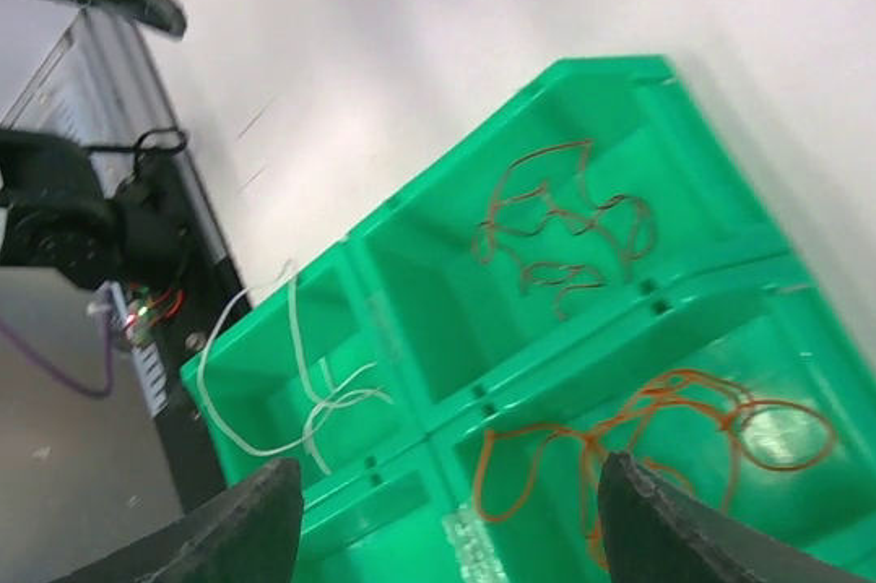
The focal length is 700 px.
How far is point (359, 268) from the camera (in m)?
0.368
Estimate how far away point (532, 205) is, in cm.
39.6
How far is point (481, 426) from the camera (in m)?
0.323
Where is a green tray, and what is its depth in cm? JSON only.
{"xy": [477, 330], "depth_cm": 41.6}
